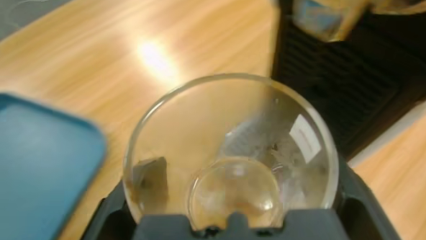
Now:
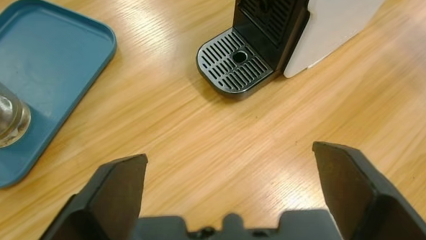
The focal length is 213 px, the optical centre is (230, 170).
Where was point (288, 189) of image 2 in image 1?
out of view
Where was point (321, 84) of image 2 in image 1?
[399, 169]
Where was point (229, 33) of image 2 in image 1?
[259, 117]
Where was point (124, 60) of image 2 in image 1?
[115, 167]
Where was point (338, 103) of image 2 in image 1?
out of view
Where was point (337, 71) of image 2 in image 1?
[418, 145]
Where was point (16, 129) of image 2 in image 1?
out of view
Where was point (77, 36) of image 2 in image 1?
[55, 139]
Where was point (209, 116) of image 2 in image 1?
out of view
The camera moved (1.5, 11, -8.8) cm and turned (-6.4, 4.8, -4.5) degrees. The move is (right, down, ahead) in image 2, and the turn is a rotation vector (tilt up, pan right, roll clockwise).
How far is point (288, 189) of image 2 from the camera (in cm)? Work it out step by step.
Match in image 1: out of view, so can't triangulate
Depth ≈ 25.9 cm
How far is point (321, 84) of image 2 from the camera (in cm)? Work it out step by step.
Match in image 1: (399, 169)
Lens distortion: small
With the camera's turn undone = (399, 169) rotated by (6.4, -4.8, 4.5) degrees = (373, 158)
Disparity in y = 158 - 84 = 74 px
Pixels from centre = 158 - 170 = -12 px
Depth = (focal length * move down - pixels from centre * move ahead) / disparity = (213 * 11 - (-12) * (-8.8)) / 74 = (2343 - 105.6) / 74 = 2237.4 / 74 = 30.2 cm
